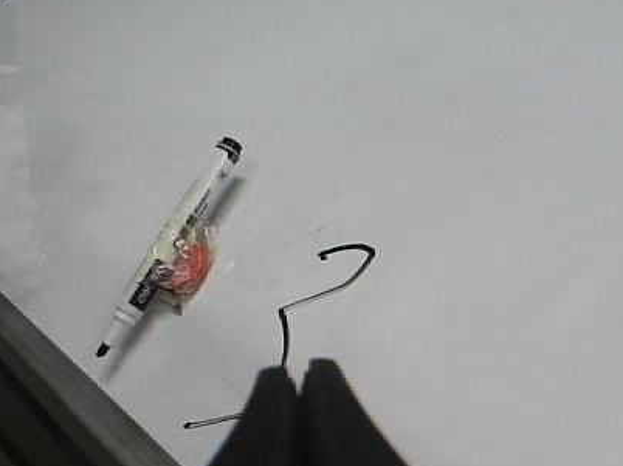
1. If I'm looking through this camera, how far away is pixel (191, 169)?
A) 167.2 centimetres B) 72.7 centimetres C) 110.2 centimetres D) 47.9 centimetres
D) 47.9 centimetres
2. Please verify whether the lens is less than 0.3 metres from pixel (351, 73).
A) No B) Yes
A) No
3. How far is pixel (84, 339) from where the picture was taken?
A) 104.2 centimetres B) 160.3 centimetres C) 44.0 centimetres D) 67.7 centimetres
C) 44.0 centimetres
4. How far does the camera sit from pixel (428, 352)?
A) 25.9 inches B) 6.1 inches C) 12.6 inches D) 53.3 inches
C) 12.6 inches
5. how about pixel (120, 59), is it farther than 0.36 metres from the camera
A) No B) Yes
B) Yes
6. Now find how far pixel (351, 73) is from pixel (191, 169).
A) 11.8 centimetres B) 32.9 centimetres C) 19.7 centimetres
A) 11.8 centimetres
